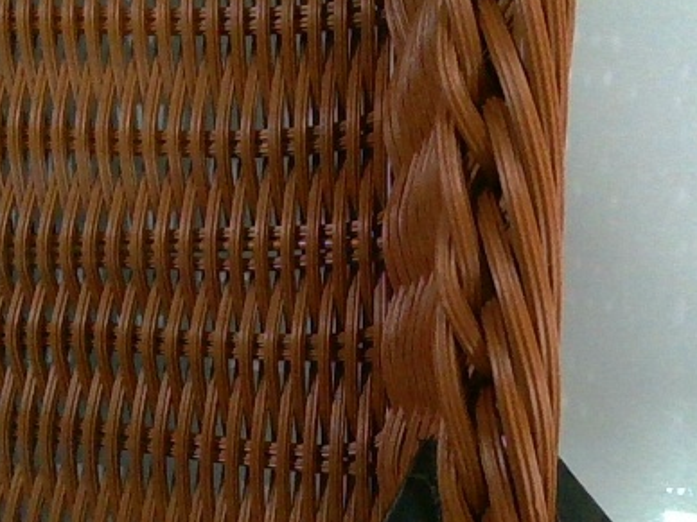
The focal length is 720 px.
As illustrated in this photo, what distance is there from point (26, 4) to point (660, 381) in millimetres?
156

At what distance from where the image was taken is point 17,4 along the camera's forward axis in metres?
0.17

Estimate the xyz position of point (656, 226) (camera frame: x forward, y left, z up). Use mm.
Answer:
(138, -62, 7)

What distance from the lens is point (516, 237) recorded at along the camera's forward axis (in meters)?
0.07

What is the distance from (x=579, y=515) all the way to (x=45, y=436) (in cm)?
12.1

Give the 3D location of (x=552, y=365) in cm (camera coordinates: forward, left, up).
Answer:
(6.9, -2.0, -1.0)

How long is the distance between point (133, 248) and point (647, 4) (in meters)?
0.12

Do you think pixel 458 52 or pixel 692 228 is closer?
pixel 458 52

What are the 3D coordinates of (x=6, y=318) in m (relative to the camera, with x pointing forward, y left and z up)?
(0.161, 0.073, -0.013)

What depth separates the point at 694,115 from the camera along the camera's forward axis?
138 mm

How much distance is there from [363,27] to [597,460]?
9.8cm

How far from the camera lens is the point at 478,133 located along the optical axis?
0.244 ft

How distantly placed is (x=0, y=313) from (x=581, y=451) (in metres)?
0.13

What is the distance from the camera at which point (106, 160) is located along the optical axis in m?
0.16

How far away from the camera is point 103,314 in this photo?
0.508 feet

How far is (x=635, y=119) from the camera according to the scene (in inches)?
5.53

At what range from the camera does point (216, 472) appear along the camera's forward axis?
14.3 cm

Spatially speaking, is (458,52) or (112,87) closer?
(458,52)

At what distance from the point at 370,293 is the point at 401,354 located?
0.098ft

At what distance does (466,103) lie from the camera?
7.5cm
